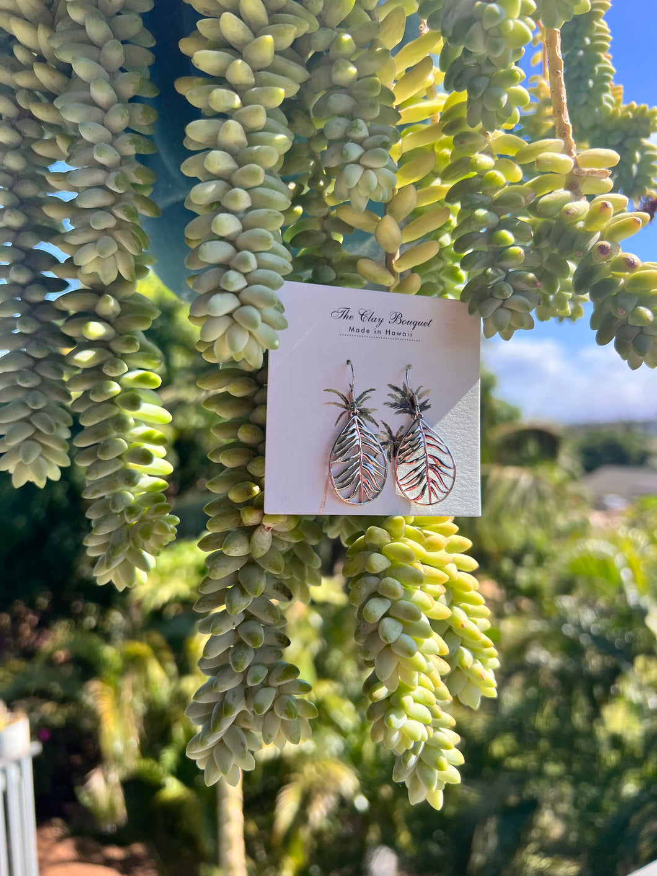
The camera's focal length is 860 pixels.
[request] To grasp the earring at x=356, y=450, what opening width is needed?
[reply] Approx. 1.6 cm.
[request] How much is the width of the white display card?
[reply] Approx. 6.7 cm.
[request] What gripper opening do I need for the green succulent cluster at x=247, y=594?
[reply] Approx. 3.6 cm.
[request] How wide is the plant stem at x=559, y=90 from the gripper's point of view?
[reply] Approx. 0.5 cm.
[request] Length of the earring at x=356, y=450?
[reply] Approx. 4.4 cm.
